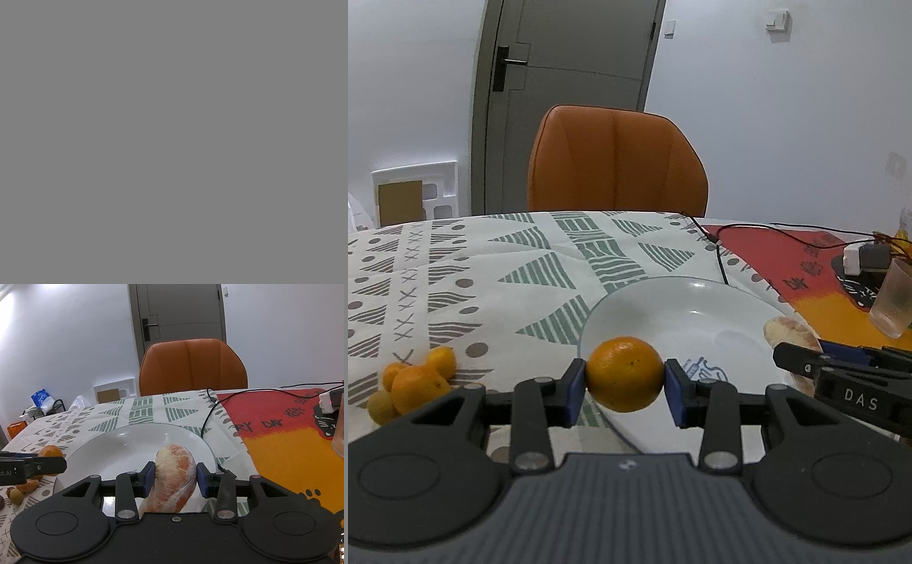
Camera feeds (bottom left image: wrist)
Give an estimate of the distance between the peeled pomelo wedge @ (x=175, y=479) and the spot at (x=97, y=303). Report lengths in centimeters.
184.4 cm.
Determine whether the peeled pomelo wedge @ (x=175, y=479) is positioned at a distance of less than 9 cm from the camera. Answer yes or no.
No.
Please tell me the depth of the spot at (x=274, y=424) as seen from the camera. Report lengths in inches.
12.0 in.
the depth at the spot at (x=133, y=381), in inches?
65.2 in.
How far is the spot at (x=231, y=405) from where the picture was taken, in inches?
15.9 in.
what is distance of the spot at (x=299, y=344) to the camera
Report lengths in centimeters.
57.7 cm.
